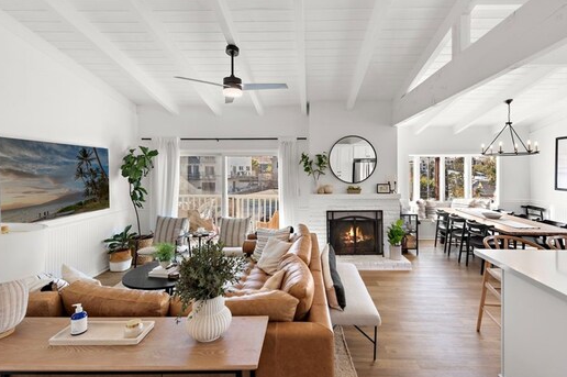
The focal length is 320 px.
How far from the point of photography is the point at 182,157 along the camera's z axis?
19.6 feet

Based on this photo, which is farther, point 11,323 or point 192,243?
point 192,243

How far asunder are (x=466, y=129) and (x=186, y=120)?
19.1 ft

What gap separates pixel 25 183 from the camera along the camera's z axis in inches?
139

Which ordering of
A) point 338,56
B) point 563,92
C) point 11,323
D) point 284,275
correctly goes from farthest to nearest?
1. point 563,92
2. point 338,56
3. point 284,275
4. point 11,323

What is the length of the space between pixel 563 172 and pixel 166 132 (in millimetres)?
7387

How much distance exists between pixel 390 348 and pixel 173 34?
12.2 feet

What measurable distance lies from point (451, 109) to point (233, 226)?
14.5ft

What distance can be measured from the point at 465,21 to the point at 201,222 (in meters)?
4.70

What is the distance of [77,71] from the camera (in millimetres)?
4207

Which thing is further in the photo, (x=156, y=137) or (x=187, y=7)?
(x=156, y=137)

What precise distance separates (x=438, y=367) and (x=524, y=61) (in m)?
2.32

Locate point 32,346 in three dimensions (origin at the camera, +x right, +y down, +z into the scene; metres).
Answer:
(-1.20, 0.75, 1.65)

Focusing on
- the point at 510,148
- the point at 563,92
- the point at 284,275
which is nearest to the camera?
the point at 284,275

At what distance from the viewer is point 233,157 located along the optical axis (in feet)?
19.5

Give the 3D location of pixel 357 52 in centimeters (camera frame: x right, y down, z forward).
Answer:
(89, -163, 365)

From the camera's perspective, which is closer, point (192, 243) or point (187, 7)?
point (187, 7)

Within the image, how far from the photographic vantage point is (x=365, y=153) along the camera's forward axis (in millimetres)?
5381

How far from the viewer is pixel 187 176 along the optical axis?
236 inches

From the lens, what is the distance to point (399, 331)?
303cm

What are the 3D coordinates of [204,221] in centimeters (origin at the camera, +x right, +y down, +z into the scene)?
(-134, 55, 561)

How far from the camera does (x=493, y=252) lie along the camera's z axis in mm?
2331

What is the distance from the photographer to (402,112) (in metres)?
4.57
